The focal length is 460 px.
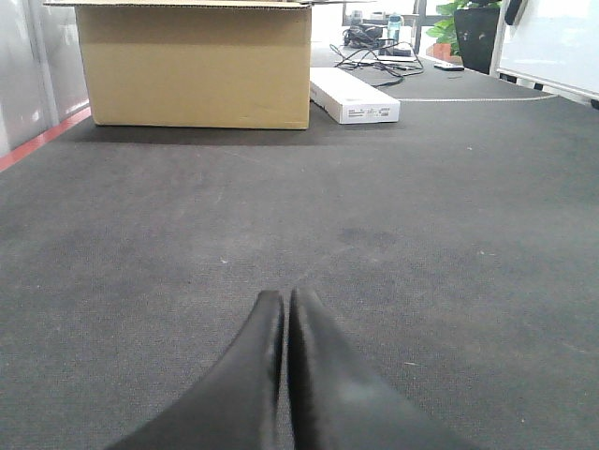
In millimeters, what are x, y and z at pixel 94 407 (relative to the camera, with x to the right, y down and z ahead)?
(-128, 134, 309)

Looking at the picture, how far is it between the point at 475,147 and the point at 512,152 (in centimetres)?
6.2

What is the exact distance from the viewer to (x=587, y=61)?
1281 mm

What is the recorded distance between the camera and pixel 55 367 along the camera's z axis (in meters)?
0.34

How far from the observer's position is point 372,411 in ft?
0.22

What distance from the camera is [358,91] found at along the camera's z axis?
1141 mm

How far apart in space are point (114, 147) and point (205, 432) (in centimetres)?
85.3

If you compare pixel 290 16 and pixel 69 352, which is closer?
pixel 69 352

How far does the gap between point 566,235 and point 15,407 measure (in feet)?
1.86

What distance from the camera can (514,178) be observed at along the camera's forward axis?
0.72 meters

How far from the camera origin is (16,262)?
0.48 m

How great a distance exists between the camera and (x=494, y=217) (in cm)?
58.9

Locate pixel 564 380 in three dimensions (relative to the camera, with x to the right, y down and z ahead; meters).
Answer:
(0.200, 0.126, 0.334)

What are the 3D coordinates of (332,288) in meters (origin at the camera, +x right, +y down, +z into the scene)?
(0.043, 0.079, 0.438)

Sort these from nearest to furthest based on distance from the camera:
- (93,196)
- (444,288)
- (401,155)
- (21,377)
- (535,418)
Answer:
(535,418) < (21,377) < (444,288) < (93,196) < (401,155)

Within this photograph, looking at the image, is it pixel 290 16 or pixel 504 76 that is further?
pixel 504 76

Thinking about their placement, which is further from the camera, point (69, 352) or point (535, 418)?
point (69, 352)

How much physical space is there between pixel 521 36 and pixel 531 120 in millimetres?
686

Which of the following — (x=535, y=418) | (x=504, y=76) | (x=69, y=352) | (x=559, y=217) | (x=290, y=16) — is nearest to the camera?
(x=535, y=418)

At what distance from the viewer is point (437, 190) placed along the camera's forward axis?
0.67 m

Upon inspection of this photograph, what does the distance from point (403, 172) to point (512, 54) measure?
1192 millimetres

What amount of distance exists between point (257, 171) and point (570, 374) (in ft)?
1.66

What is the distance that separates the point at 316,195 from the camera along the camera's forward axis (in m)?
0.65
